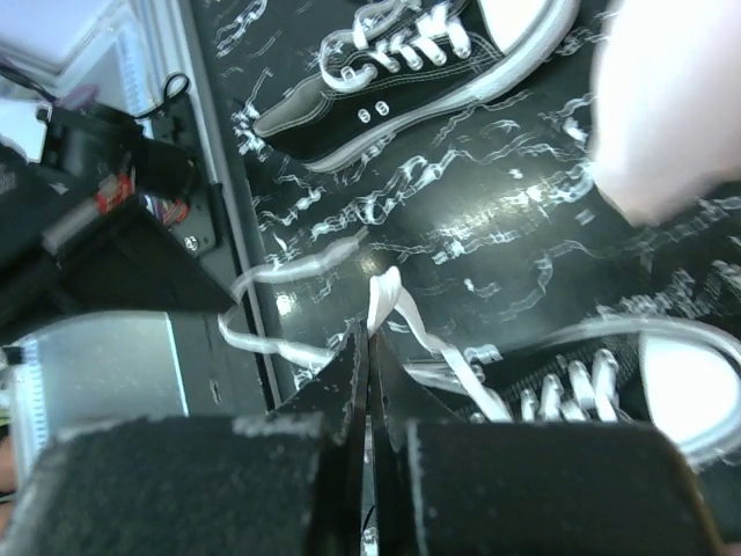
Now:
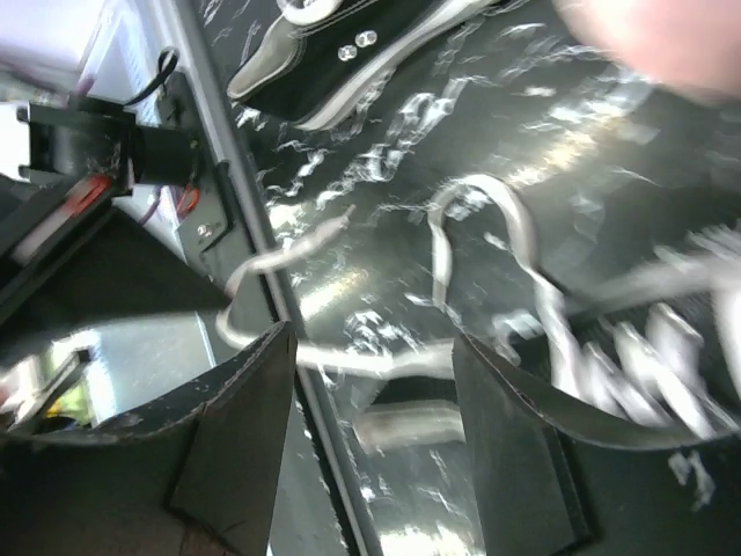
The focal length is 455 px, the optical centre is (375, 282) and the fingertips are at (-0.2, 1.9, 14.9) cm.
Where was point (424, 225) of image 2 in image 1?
[406, 264]
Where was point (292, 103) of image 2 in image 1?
[307, 146]
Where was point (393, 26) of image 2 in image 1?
[405, 103]
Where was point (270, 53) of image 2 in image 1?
[296, 104]
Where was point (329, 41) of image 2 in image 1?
[352, 105]
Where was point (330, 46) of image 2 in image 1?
[351, 110]
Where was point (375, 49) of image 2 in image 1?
[386, 117]
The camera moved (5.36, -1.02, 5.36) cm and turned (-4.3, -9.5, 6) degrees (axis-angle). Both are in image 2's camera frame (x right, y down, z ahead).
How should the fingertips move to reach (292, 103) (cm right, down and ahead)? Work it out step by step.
In image 1: (307, 146)
Lens distortion: small
Corrected for the turn = (307, 146) rotated by (4.3, 9.5, -6) degrees = (366, 114)
Disparity in x = 366 - 292 = 74 px
Pixels from centre = 366 - 375 = -9 px
Depth = (focal length * move right - pixels from centre * move ahead) / disparity = (455 * 5.36 - (-9) * 5.36) / 74 = (2438.8 - (-48.24)) / 74 = 2487.04 / 74 = 33.6 cm
Right of the camera = (x - centre x) * depth / focal length = (292 - 375) * 33.6 / 455 = -6.1 cm
Down from the camera = (y - centre y) * depth / focal length = (103 - 282) * 33.6 / 455 = -13.2 cm
From the fingertips = (right, down, depth) - fingertips = (-6.1, -13.2, 33.6) - (-0.2, 1.9, 14.9) = (-5.9, -15.1, 18.7) cm
Would closing now pinch that exact spot? no
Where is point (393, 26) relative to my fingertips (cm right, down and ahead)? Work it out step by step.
In image 1: (405, 103)
Lens distortion: small
Corrected for the turn = (405, 103) rotated by (4.3, 9.5, -6) degrees = (462, 51)
Disparity in x = 462 - 393 = 69 px
Pixels from centre = 462 - 375 = 87 px
Depth = (focal length * move right - pixels from centre * move ahead) / disparity = (455 * 5.36 - 87 * 5.36) / 69 = (2438.8 - 466.32) / 69 = 1972.48 / 69 = 28.6 cm
Right of the camera ≈ 1.1 cm
Down from the camera ≈ -16.3 cm
From the fingertips = (right, down, depth) - fingertips = (1.1, -16.3, 28.6) - (-0.2, 1.9, 14.9) = (1.3, -18.2, 13.7) cm
Would closing now pinch that exact spot? no
